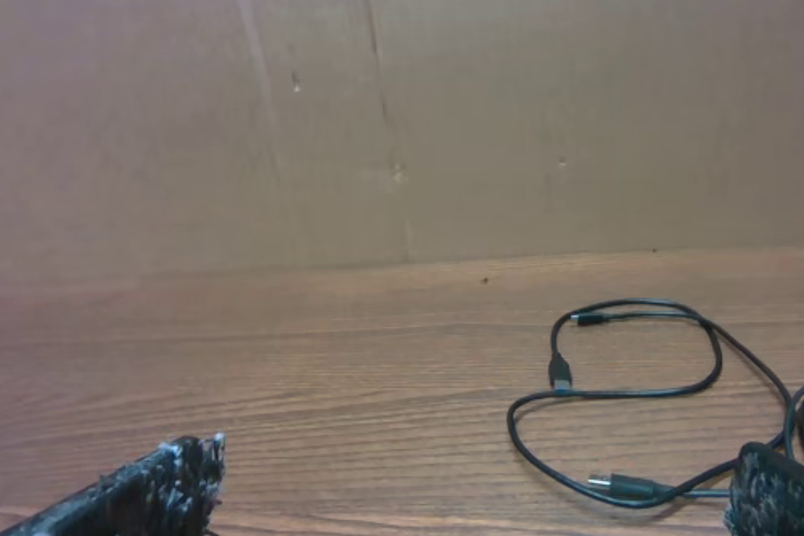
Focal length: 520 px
Q1. To line the hand up with the plug at (x=616, y=486), how far left or right, and how far up or down (cm)? Leave out the unit. Use signs: + is left and down.
A1. (-7.9, 17.0)

Q2. How far does the hand have to reach forward to get level with the plug at (x=616, y=486) (cm)? Leave out the unit.
A2. 15.7

